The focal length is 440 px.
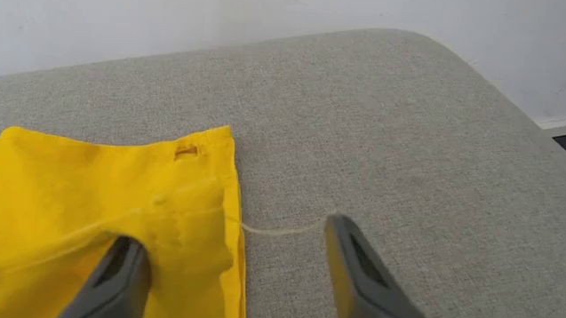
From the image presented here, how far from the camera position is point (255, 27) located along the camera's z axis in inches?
22.16

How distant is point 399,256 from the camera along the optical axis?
24.7 cm

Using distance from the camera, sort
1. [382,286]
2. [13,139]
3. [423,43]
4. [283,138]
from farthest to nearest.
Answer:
[423,43] > [283,138] > [13,139] > [382,286]

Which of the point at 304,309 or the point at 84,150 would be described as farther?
the point at 84,150

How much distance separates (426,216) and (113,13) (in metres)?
0.42

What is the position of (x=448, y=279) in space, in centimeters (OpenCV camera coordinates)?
(8.7, 6.4, 24.0)

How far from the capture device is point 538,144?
1.111 ft

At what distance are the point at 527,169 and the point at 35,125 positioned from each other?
1.174ft

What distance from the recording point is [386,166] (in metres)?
0.30

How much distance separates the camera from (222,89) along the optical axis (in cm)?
36.9

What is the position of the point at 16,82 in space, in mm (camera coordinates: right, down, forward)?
(-247, -72, 384)

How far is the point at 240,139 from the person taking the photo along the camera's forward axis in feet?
1.03

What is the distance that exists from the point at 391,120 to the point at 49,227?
0.25 metres

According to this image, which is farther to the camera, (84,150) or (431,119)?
(431,119)

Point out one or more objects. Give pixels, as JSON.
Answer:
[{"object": "loose thread", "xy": [286, 232]}]

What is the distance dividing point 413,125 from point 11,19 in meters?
0.46

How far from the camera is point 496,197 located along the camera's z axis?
11.40 inches

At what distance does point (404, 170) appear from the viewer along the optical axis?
11.78 inches
